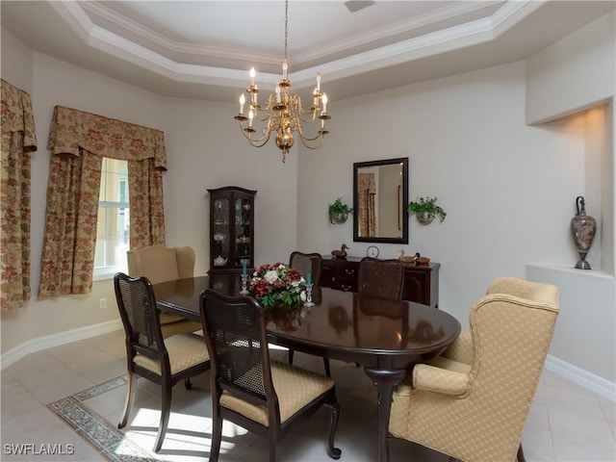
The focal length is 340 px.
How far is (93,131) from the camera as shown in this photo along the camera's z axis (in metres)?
3.81

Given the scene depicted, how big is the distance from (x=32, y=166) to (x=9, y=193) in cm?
52

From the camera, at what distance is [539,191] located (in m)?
3.35

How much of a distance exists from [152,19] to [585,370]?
201 inches

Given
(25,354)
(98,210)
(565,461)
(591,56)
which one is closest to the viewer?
(565,461)

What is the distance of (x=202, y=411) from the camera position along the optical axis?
2.39m

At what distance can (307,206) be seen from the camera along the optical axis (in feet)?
16.4

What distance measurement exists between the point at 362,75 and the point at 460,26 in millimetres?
1064

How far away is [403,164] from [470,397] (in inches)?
122

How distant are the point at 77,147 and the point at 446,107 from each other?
4113 millimetres

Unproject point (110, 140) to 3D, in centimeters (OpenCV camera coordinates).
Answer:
(-232, -107, 396)

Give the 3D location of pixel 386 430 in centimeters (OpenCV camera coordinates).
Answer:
(38, 96, 163)

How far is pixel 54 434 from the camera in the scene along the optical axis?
2.10 m

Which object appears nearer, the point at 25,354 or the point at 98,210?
the point at 25,354

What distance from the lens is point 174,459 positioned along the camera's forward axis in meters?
1.92

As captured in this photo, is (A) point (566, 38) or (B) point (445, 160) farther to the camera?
(B) point (445, 160)

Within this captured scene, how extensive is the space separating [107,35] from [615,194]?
15.7ft

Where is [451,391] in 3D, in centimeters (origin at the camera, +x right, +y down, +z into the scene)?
(64, 72, 151)

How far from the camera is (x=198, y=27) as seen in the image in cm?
348

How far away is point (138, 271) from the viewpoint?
313 cm

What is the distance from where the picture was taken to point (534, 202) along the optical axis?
3.38 metres

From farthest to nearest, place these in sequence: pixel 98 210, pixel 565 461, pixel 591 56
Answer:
pixel 98 210, pixel 591 56, pixel 565 461
